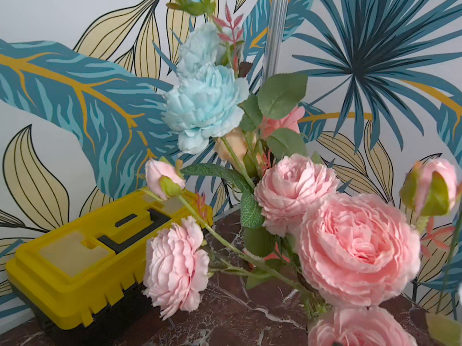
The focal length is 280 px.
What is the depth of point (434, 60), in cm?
59.2
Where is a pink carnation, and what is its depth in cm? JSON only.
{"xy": [177, 273], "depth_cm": 20.9}
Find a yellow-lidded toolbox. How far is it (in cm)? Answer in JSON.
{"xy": [77, 271], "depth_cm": 43.2}
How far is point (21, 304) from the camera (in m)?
0.567
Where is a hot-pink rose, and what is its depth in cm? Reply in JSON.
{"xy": [357, 243], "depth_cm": 16.2}
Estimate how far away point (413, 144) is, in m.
0.665
